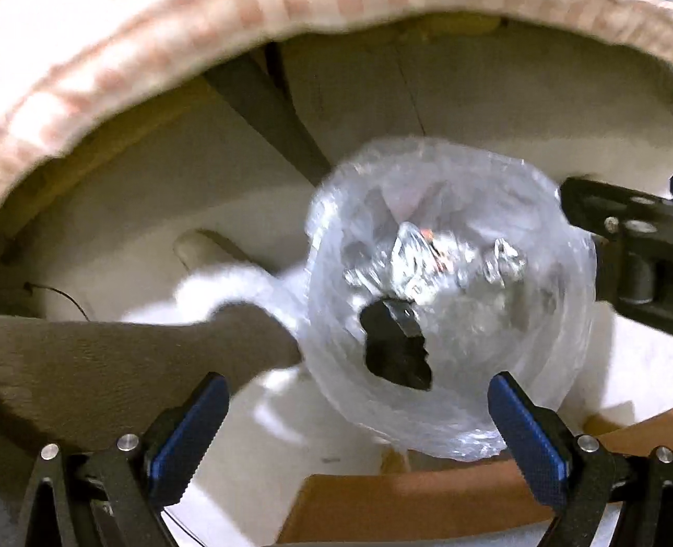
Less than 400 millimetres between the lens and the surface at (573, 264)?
yep
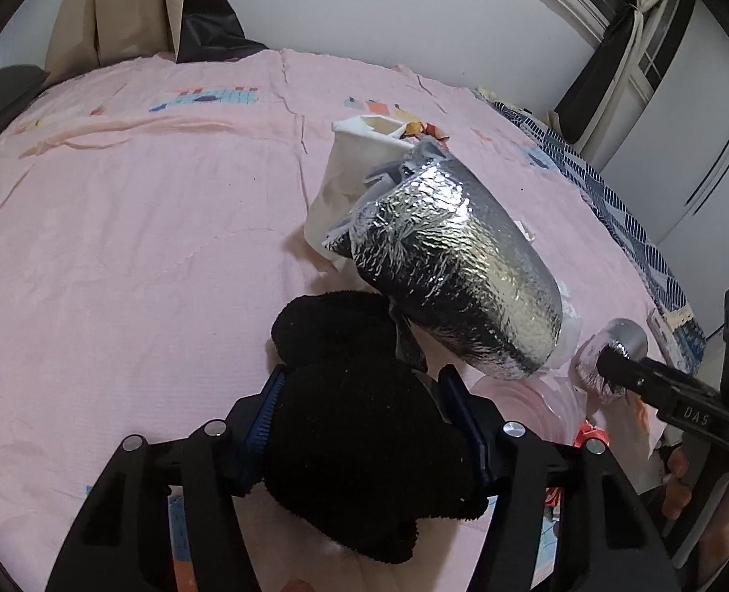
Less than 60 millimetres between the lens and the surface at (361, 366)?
nope
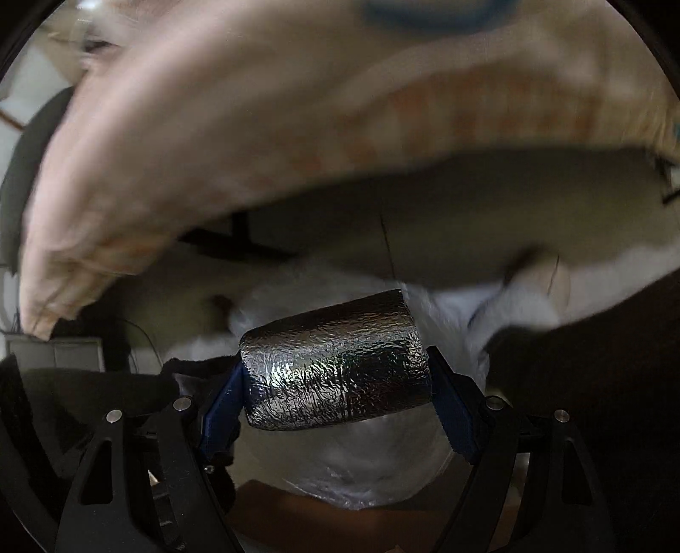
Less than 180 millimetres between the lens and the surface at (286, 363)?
yep
